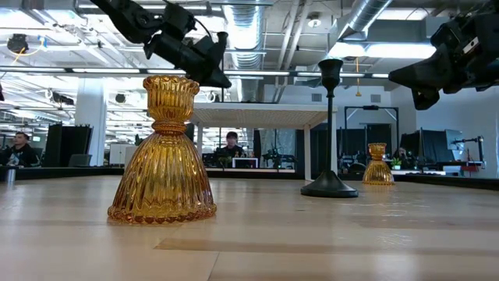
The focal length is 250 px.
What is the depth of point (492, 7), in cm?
39.4
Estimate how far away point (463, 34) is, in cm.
35.2
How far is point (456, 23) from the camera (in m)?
0.387
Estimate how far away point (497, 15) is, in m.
0.387
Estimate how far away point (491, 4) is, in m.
0.394
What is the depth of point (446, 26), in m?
0.396
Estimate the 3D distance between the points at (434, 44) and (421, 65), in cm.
8.1
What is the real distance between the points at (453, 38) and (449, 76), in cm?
8.1
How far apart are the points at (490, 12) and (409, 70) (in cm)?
15.5
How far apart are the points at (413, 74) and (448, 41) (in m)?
0.085
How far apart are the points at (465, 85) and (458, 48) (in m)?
0.057
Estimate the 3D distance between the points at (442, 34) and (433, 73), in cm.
8.0
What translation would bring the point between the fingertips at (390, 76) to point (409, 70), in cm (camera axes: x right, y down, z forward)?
2.3, -0.6, -1.4
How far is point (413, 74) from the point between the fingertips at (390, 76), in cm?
3.2
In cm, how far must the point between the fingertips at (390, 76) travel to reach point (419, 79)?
4.0
